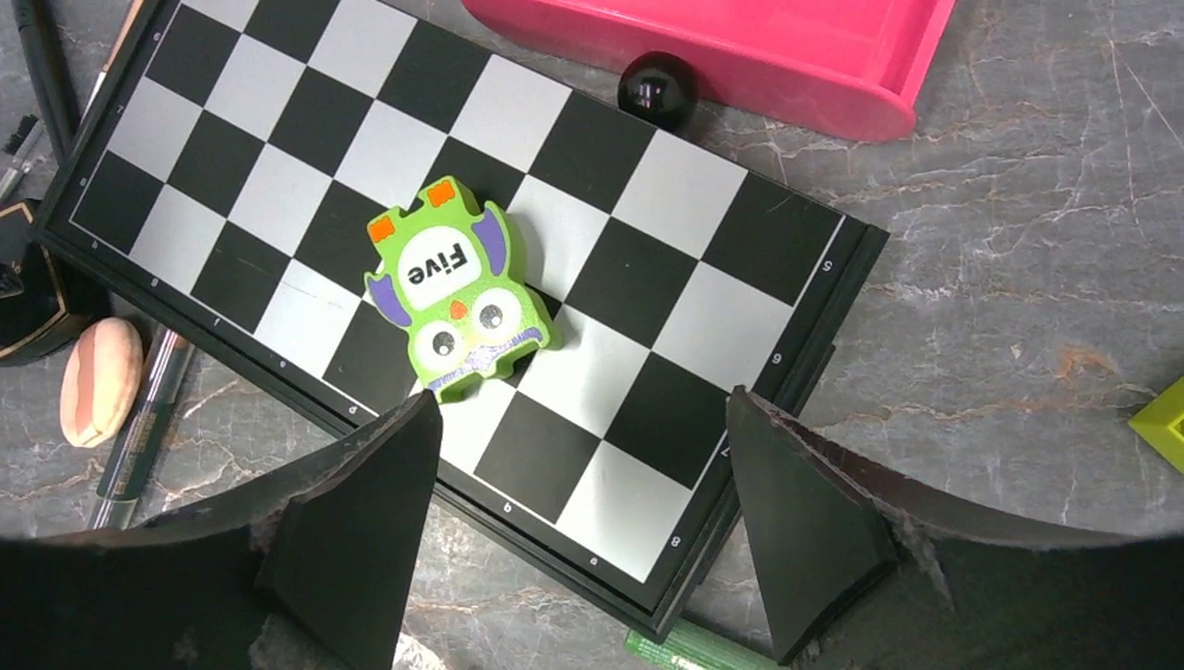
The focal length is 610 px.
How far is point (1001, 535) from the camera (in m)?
0.06
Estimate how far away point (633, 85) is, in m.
0.22
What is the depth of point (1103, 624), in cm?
4.5
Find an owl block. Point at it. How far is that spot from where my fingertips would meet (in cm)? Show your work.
Where the fingertips would meet: pixel (582, 405), depth ≈ 15.0 cm
Owl block: pixel (446, 286), depth ≈ 20.5 cm
Ahead = object depth - fingertip depth = 20.5 - 15.0 = 5.5 cm
Right of the fingertips ≈ -4.7 cm
Down from the fingertips ≈ -3.4 cm
Straight-line distance = sqrt(ahead^2 + right^2 + down^2) = sqrt(5.5^2 + (-4.7)^2 + (-3.4)^2) = 8.0 cm
